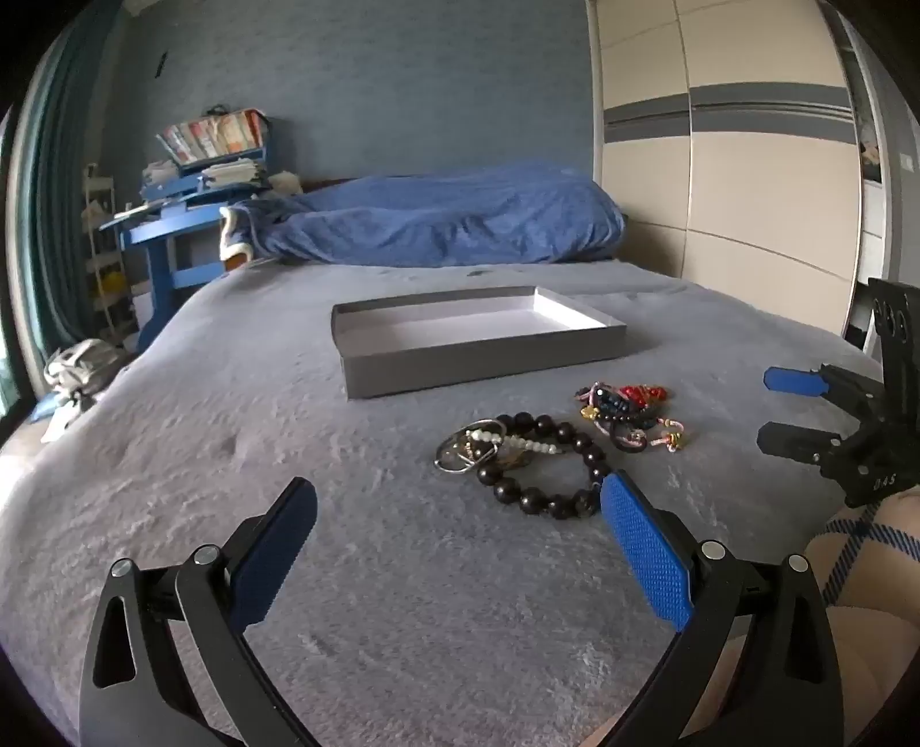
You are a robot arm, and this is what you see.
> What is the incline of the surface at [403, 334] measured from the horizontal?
2°
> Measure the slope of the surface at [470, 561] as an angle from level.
0°
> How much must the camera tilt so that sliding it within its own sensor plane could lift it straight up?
26°
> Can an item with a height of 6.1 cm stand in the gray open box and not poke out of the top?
no
